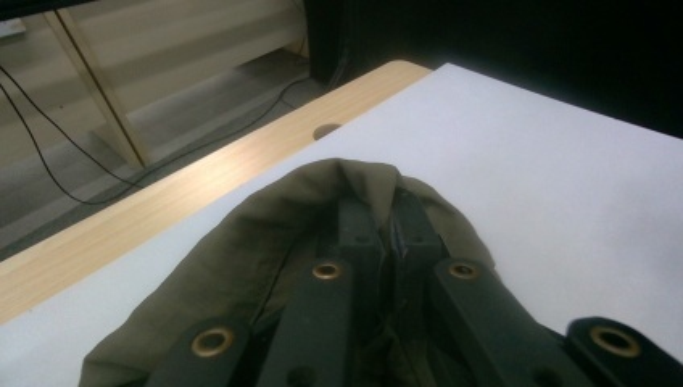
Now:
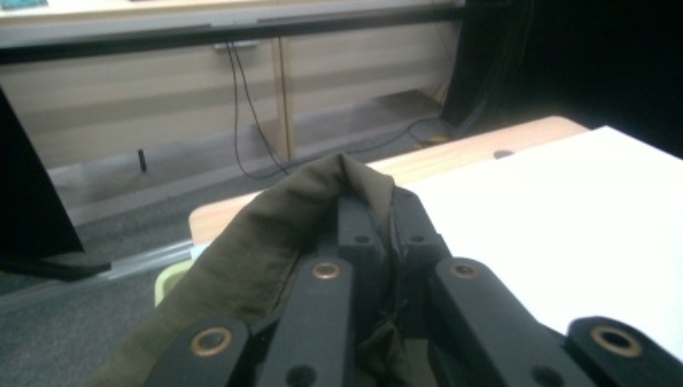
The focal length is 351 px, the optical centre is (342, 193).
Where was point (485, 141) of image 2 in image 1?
[303, 116]
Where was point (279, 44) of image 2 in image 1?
[62, 25]
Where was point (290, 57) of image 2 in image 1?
[89, 41]
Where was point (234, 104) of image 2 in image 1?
[20, 121]
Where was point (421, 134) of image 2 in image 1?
[295, 99]
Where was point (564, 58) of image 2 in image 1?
out of view
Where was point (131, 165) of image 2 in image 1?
out of view
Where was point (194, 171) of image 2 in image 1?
[11, 216]
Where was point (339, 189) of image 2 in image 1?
moved
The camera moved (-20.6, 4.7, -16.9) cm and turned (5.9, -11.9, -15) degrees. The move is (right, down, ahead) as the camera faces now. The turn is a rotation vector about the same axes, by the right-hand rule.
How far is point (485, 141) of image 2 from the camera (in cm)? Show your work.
Same point in image 1: (303, 116)
Lens distortion: small
Without the rotation = (303, 116) rotated by (-5.9, 11.9, 15) degrees = (392, 155)
Parallax in x = 392 - 485 = -93 px
Pixels from centre = 392 - 342 = 50 px
Depth = (focal length * move right - pixels from centre * move ahead) / parallax = (351 * (-20.6) - 50 * (-16.9)) / (-93) = (-7230.6 - (-845)) / (-93) = -6385.6 / (-93) = 68.7 cm
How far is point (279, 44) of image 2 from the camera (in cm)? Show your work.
Same point in image 1: (62, 25)
Lens distortion: small
Without the rotation = (62, 25) rotated by (-5.9, 11.9, 15) degrees = (213, 36)
Parallax in x = 213 - 279 = -66 px
Pixels from centre = 213 - 342 = -129 px
Depth = (focal length * move right - pixels from centre * move ahead) / parallax = (351 * (-20.6) - (-129) * (-16.9)) / (-66) = (-7230.6 - 2180.1) / (-66) = -9410.7 / (-66) = 142.6 cm
